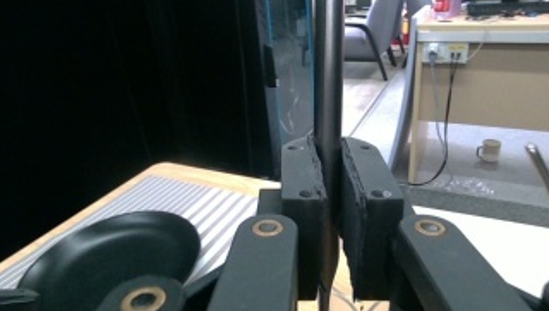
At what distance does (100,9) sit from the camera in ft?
4.449

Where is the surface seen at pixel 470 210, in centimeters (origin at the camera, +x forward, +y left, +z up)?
(154.6, -84.0, -23.5)

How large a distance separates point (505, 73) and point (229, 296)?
163.7 centimetres

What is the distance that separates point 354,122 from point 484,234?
2091 millimetres

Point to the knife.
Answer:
(328, 52)

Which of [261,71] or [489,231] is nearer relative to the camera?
[489,231]

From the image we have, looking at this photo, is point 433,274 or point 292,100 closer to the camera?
point 433,274

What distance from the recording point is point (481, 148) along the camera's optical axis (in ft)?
6.297

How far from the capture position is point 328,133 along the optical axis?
0.319ft

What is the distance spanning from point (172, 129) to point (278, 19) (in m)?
0.699

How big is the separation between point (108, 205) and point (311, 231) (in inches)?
24.89

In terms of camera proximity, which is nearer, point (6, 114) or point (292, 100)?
point (6, 114)

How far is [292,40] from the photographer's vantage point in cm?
183.8

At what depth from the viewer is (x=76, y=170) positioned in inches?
53.94

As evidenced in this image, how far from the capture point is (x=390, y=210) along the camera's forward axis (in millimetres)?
76

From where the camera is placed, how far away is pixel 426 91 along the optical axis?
1551mm

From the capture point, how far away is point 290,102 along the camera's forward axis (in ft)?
6.349

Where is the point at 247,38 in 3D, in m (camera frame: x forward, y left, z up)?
(1.472, 0.103, 0.463)
